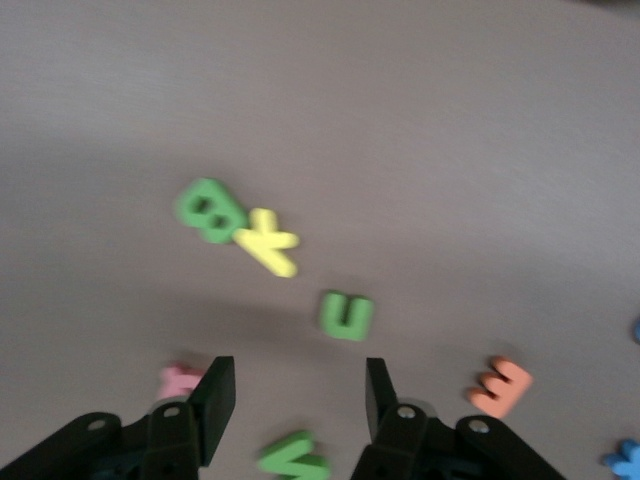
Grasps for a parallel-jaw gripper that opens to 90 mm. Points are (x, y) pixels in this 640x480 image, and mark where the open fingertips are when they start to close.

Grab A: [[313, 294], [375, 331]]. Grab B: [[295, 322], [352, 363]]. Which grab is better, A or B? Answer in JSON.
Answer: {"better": "A", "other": "slips"}

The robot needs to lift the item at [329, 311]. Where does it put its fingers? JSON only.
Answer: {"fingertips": [[303, 305], [384, 322]]}

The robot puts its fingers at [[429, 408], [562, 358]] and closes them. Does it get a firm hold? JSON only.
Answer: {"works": false, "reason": "slips"}

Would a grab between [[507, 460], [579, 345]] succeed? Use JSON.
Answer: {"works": false, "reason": "misses"}

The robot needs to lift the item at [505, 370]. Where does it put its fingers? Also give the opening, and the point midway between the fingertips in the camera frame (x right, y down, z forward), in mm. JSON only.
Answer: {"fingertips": [[469, 367], [527, 403]], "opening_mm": 42, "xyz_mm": [100, 81, 220]}

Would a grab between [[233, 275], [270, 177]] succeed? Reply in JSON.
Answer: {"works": true}

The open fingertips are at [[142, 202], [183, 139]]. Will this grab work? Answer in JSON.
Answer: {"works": false, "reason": "misses"}

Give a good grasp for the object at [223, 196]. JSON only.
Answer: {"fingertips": [[222, 266], [266, 183]]}

